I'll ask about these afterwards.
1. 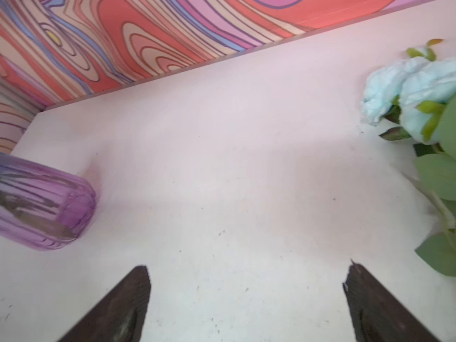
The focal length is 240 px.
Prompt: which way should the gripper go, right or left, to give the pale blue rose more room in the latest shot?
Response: Left

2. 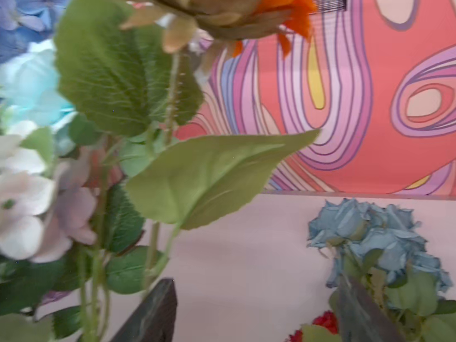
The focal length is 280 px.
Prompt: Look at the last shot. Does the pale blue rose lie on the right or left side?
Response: Left

